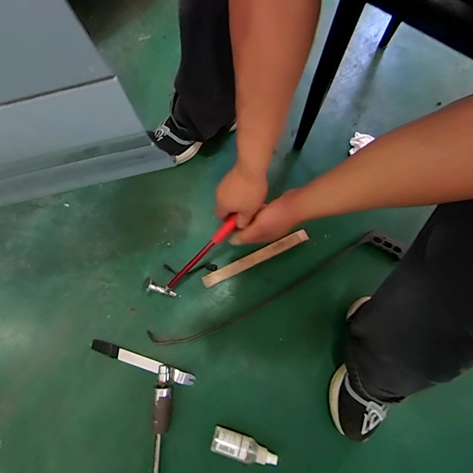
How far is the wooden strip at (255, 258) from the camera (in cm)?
72.7
